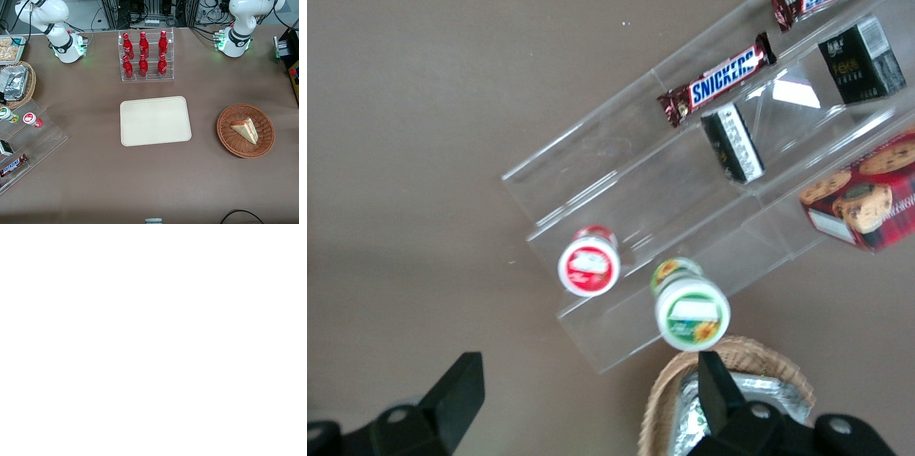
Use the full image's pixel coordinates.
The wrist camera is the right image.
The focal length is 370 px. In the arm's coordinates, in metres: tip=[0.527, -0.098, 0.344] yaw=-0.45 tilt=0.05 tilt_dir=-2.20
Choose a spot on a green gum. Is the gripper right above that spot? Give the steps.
Green gum: pixel (692, 312)
Where the gripper would land: (607, 250)
Gap right in the picture: about 0.066 m
Gap up in the picture: about -0.034 m
Picture right, in the arm's axes = (cos(yaw), sin(yaw)) = (cos(-0.45), sin(-0.45)) = (0.900, -0.435)
Picture up, in the arm's axes = (-sin(yaw), cos(yaw)) = (0.435, 0.900)
Move = gap right * picture right + gap up * picture up = 0.066 * (0.900, -0.435) + (-0.034) * (0.435, 0.900) = (0.045, -0.059) m
New position = tip + move = (0.527, -0.098) + (0.045, -0.059) = (0.572, -0.157) m
Length of the move = sqrt(0.045^2 + (-0.059)^2) = 0.074 m
Lined up (within 0.02 m)? 0.074 >= 0.02, so no
